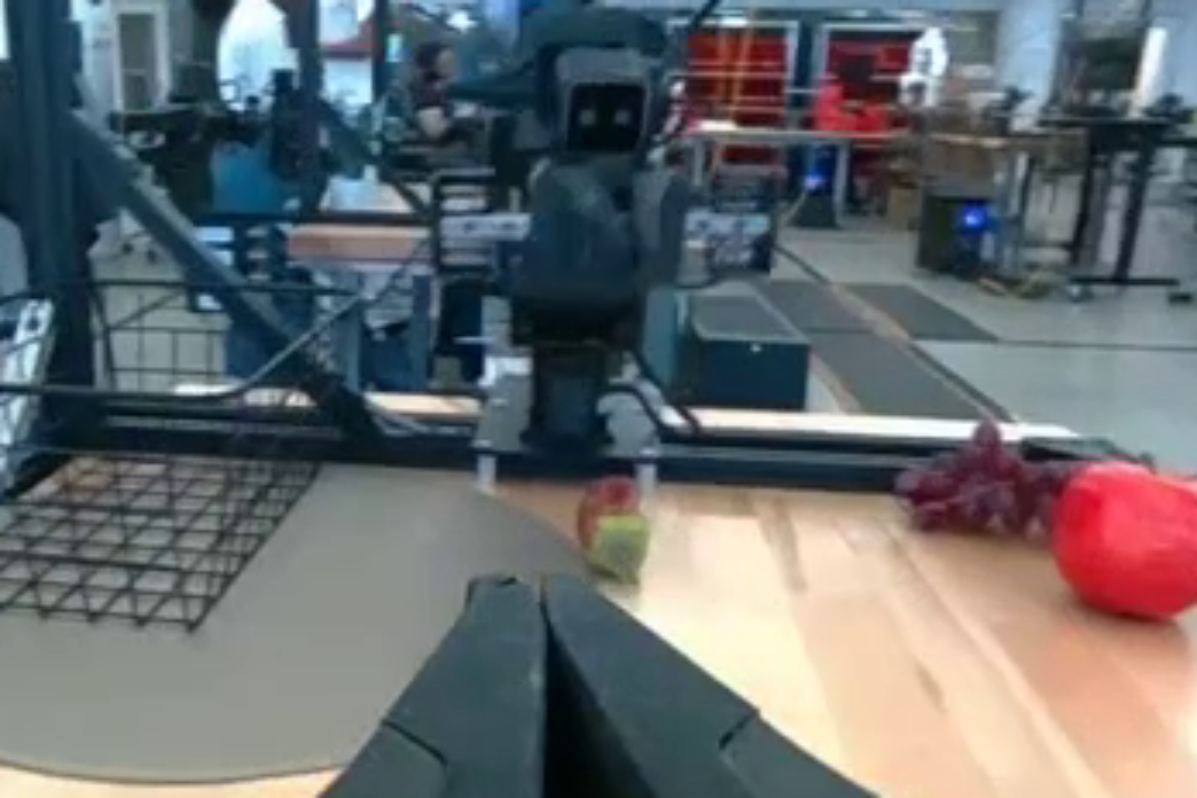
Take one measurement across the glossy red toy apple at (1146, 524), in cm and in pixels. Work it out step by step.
Actual span ≈ 7.1 cm
Edges: (1127, 612), (1158, 475)
Span in the image = √((1158 - 1127)² + (612 - 475)²) = 140 px
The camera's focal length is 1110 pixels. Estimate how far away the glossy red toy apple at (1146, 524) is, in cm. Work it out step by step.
Distance = focal length · actual span / span in the image = 1110 · 7.1 / 140 = 56.3 cm
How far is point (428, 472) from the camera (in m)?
0.78
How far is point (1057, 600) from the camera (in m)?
0.58
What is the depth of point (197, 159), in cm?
231.8
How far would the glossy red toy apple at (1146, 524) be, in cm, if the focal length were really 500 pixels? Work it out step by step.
Distance = focal length · actual span / span in the image = 500 · 7.1 / 140 = 25.4 cm
